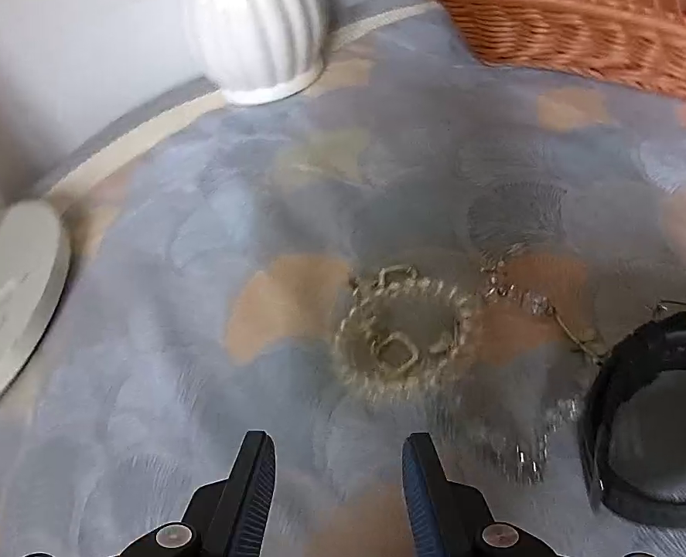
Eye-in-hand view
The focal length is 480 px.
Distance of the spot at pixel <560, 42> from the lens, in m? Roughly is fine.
Approximately 0.24 meters.
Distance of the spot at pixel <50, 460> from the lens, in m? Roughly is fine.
Approximately 0.16 meters.
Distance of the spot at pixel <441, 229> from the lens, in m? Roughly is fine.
Approximately 0.20 meters.
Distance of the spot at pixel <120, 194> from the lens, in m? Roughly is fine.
Approximately 0.27 meters.
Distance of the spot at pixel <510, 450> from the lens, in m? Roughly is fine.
Approximately 0.13 meters.
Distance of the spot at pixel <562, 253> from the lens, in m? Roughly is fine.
Approximately 0.18 meters.
